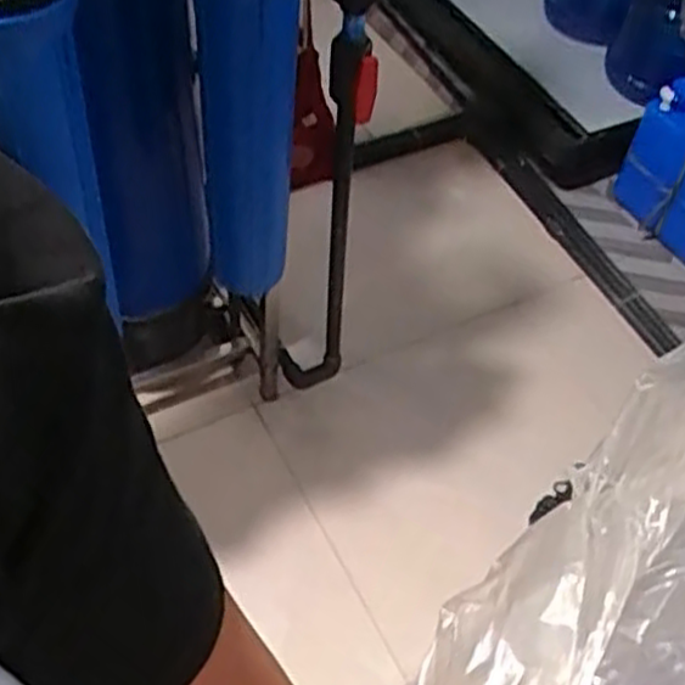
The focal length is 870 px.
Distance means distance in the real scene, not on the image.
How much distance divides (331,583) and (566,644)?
1.04 metres

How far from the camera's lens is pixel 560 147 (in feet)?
7.25

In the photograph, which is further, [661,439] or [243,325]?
[243,325]

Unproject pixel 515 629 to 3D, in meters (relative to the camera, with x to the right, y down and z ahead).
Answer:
(0.099, 0.165, 0.509)

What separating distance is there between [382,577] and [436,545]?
10.9cm

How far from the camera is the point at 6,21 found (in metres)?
0.78

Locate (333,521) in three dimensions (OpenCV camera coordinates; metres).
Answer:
(-0.015, 0.313, 1.533)

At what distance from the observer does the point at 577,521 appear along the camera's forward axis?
23.40 inches

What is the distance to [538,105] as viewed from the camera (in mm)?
2087

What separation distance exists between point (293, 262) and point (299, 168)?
0.22m

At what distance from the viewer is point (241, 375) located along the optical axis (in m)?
1.65

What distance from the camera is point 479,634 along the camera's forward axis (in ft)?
1.69

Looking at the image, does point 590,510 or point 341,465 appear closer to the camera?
point 590,510

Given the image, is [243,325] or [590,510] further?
[243,325]

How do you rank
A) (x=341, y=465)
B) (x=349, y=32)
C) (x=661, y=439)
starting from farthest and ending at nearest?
(x=341, y=465)
(x=349, y=32)
(x=661, y=439)

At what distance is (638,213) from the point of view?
2066 mm

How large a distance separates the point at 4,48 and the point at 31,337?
67.0 cm

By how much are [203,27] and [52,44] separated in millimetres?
218

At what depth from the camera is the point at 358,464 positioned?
60.63 inches

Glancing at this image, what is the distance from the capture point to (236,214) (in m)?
1.15

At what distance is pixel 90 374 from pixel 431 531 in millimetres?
1253

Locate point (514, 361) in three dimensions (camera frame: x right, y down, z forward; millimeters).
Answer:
(350, 40, 1798)

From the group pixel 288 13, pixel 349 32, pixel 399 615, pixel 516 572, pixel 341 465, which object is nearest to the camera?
pixel 516 572
